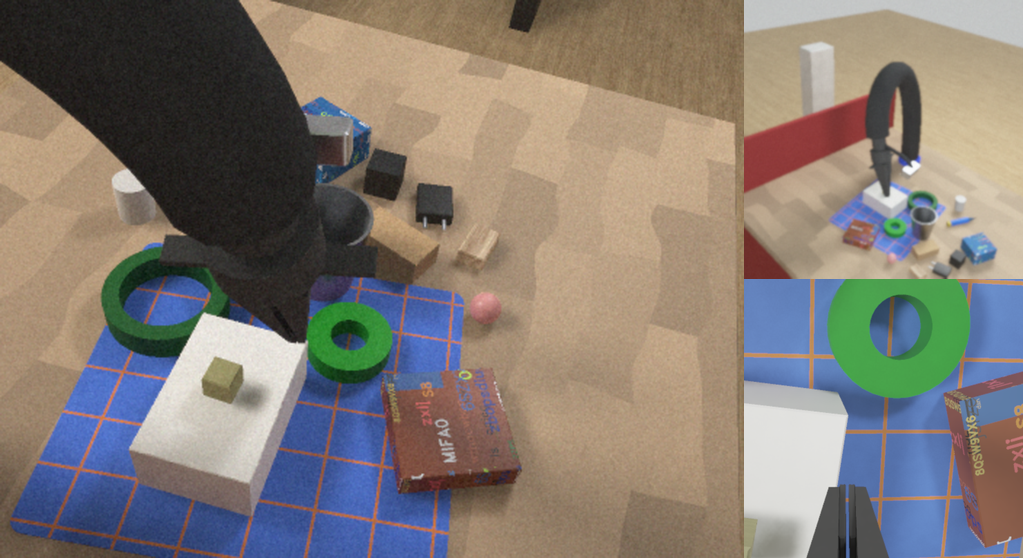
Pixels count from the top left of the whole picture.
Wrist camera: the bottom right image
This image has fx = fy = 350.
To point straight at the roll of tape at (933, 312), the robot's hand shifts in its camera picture up.
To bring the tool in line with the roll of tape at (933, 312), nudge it right.
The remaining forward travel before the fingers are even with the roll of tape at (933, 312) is 8.6cm.
